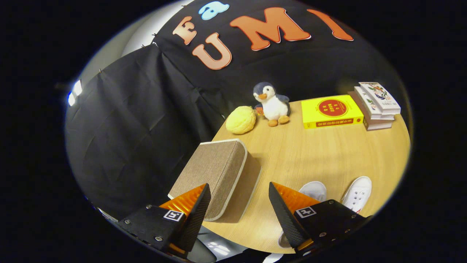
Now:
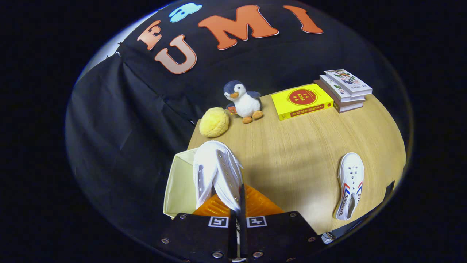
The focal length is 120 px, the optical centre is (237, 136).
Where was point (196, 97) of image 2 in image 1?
[231, 93]
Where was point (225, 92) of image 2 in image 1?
[254, 93]
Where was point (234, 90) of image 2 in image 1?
[263, 91]
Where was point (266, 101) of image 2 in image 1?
[295, 107]
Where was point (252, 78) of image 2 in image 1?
[283, 81]
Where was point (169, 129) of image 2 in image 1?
[202, 118]
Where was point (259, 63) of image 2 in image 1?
[291, 67]
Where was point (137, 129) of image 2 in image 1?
[172, 114]
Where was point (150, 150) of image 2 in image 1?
[180, 134]
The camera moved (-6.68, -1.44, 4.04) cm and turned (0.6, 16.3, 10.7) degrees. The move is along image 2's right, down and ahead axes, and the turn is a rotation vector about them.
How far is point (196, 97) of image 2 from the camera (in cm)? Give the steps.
Match in image 1: (231, 93)
Lens distortion: too large to triangulate
Depth by eye ~ 83.3 cm
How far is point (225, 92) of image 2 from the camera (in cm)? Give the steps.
Match in image 1: (254, 93)
Lens distortion: too large to triangulate
Depth by eye ~ 48.8 cm
